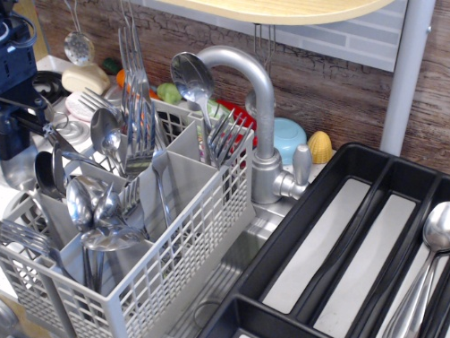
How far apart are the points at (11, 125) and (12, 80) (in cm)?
3.6
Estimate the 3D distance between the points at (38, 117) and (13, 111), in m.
0.025
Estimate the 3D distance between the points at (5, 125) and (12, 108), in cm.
1.4
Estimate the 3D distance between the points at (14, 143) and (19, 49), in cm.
8.1
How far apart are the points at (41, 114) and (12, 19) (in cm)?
7.3
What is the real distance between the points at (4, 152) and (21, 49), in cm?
8.8
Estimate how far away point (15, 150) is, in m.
0.461
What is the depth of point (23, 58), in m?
0.423
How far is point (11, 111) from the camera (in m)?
0.426
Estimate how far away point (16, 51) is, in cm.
41.4
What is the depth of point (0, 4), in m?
0.383
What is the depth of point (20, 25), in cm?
40.7
